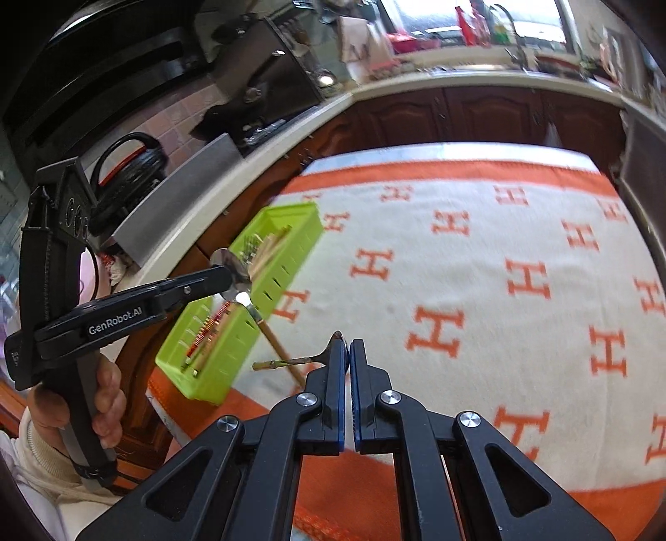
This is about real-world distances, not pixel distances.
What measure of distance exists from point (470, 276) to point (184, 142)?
3.716 ft

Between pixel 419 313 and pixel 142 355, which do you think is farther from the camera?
pixel 142 355

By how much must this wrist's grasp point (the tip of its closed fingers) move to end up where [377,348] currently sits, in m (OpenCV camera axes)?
(0.029, 0.020, 0.097)

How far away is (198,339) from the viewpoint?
10.77 inches

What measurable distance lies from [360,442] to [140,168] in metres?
0.681

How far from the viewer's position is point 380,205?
368 mm

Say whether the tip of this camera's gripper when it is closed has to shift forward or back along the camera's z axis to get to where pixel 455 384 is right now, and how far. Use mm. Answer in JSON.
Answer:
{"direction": "forward", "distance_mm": 49}

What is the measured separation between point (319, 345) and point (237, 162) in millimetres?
506

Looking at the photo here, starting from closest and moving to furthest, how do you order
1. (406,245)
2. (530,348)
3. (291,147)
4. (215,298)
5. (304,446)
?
1. (304,446)
2. (530,348)
3. (406,245)
4. (215,298)
5. (291,147)

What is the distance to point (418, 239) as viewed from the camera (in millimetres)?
295

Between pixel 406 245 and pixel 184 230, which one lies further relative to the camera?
pixel 184 230

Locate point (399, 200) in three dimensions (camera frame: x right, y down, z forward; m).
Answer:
(0.083, -0.128, 0.361)

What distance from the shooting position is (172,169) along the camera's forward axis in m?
0.776

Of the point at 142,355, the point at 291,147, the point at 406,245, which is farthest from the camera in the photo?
the point at 291,147

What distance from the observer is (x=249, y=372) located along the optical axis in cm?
25.9

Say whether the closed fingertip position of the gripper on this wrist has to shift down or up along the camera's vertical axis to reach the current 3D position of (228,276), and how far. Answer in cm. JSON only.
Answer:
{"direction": "up", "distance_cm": 4.3}

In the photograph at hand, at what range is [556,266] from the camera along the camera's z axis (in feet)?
0.650

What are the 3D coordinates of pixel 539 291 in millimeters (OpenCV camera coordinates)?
(188, 6, 193)

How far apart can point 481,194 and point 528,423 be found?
0.968ft

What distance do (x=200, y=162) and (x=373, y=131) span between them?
0.737m

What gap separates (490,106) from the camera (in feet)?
2.030

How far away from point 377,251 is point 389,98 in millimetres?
817

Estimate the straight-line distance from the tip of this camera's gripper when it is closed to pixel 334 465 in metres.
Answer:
0.115

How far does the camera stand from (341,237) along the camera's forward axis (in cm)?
35.0

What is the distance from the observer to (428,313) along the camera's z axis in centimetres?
22.8

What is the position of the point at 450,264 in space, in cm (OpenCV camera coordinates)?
(11.2, -2.2, 25.4)

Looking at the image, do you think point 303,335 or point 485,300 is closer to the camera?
point 485,300
